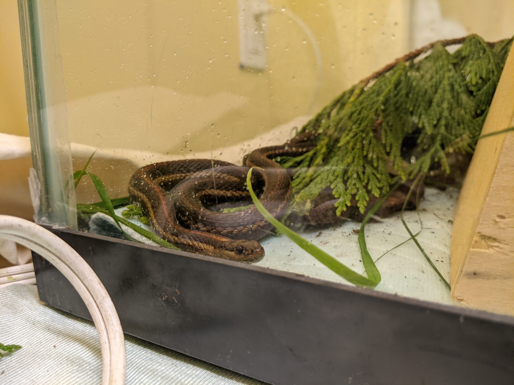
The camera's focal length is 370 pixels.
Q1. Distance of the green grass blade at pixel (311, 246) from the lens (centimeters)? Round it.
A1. Around 16 cm

